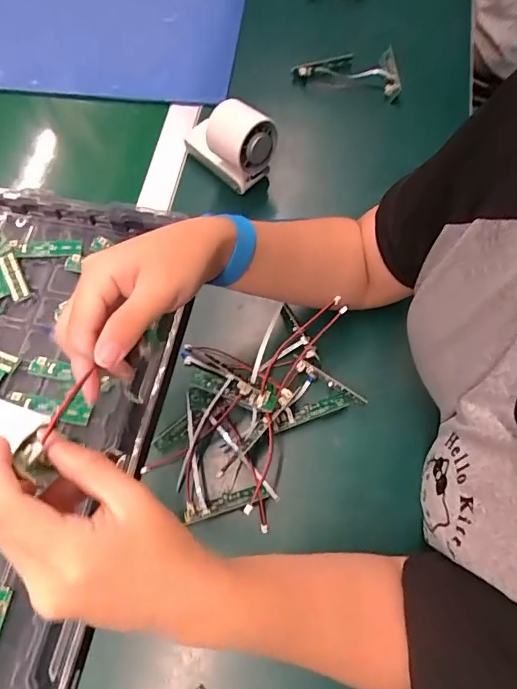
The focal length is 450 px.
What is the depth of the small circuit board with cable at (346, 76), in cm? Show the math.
Opposite edges: (293, 80), (396, 64)
Real size ≈ 14.0 cm
Size in pixels = √((396 − 293)² + (80 − 64)²) = 104 px
Depth = focal length × real size ÷ size in pixels = 450 × 14.0 ÷ 104 = 60.6 cm
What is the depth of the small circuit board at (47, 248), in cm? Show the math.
Opposite edges: (13, 249), (82, 247)
Real size ≈ 7.4 cm
Size in pixels = √((82 − 13)² + (249 − 247)²) = 69 px
Depth = focal length × real size ÷ size in pixels = 450 × 7.4 ÷ 69 = 48.3 cm
